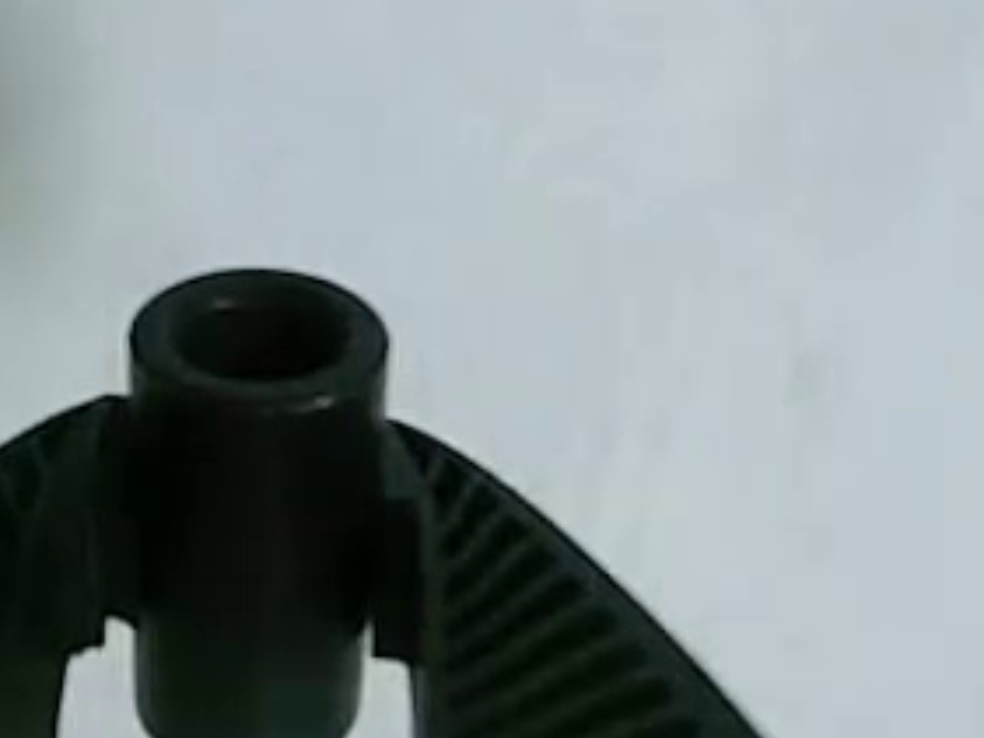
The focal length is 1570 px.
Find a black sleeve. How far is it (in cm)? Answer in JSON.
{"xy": [257, 519], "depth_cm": 12.1}
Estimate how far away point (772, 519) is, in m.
0.194
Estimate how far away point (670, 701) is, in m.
0.098
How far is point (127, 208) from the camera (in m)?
0.177
